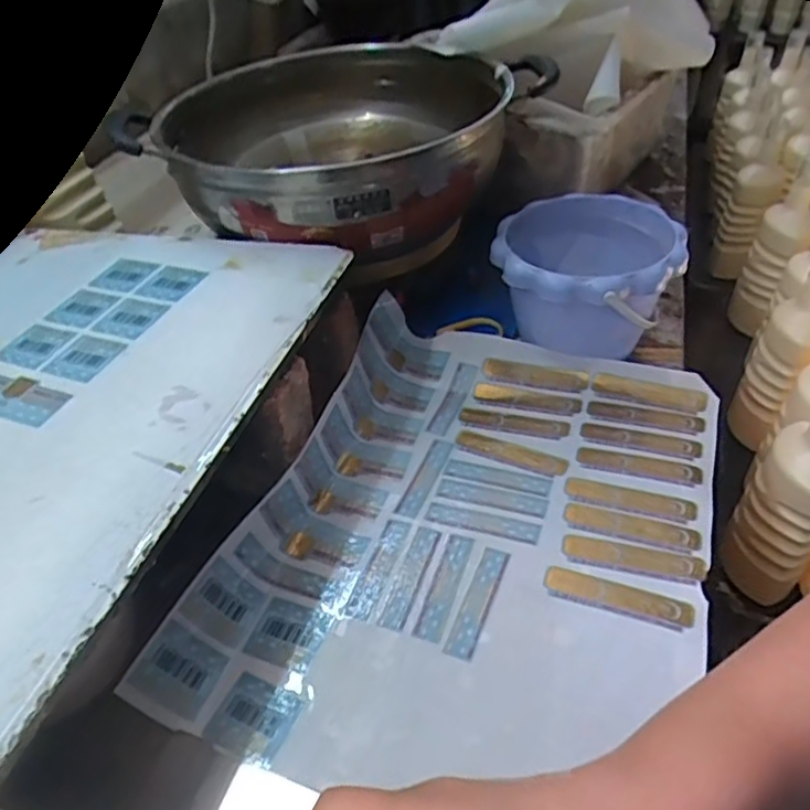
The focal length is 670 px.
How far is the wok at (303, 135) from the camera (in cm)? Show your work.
Edges: (109, 116), (498, 161)
Real span ≈ 37.5 cm
Span in pixels = √((498 - 109)² + (161 - 116)²) = 392 px
Depth = focal length · real span / span in pixels = 670 · 37.5 / 392 = 64.1 cm
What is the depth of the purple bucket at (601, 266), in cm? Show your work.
Edges: (490, 259), (688, 259)
Real span ≈ 18.1 cm
Span in pixels = 688 - 490 = 198 px
Depth = focal length · real span / span in pixels = 670 · 18.1 / 198 = 61.2 cm
